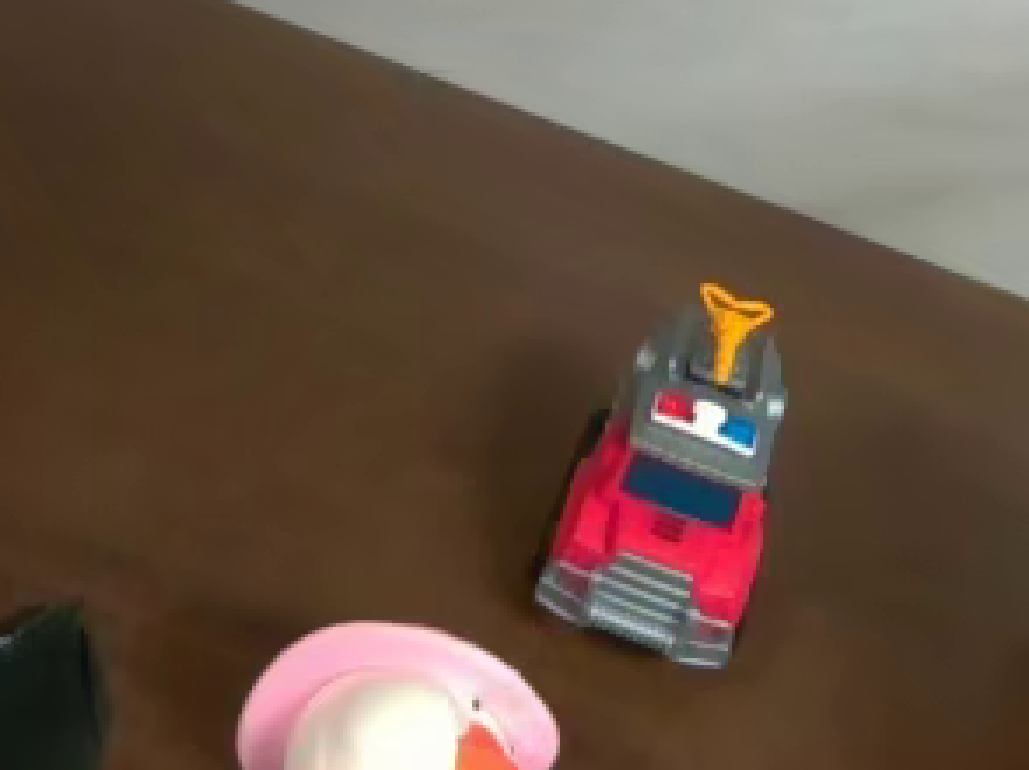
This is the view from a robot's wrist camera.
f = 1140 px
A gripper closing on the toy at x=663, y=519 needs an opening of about 2.1 inches.
